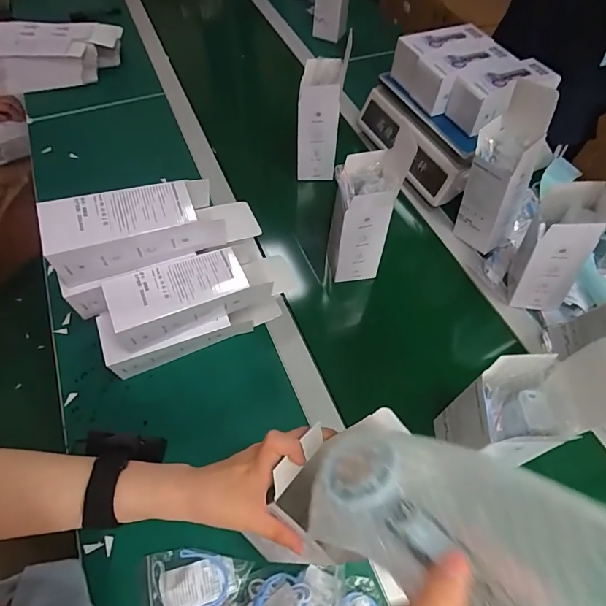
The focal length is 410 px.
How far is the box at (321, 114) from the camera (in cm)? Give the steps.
Opposite edges: (350, 29), (329, 181)
True size ≈ 27.6 cm
Size in pixels = √((350 − 329)² + (181 − 29)²) = 153 px
Distance = focal length × true size / size in pixels = 410 × 27.6 / 153 = 74.0 cm
